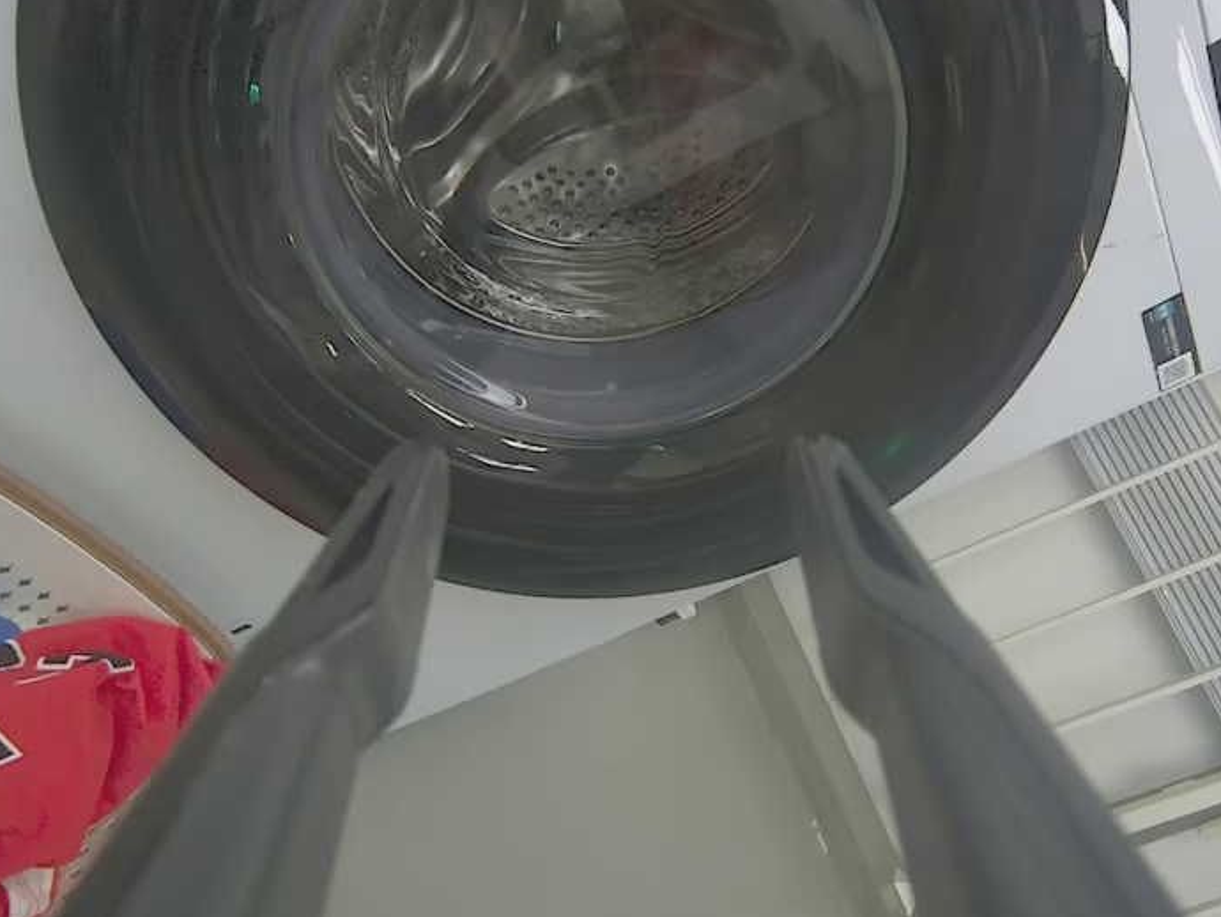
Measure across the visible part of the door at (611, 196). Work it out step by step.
Physical size ~ 48.9 cm
Endpoints: (39, 196), (1105, 196)
Size in the image = 1105 - 39 = 1066 px
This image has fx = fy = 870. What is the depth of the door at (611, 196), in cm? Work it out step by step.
Depth = focal length * physical size / size in the image = 870 * 48.9 / 1066 = 39.9 cm
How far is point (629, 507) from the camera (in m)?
0.518
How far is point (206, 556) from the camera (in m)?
0.571
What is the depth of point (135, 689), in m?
0.470
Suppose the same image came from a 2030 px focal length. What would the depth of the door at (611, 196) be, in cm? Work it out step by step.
Depth = focal length * physical size / size in the image = 2030 * 48.9 / 1066 = 93.1 cm
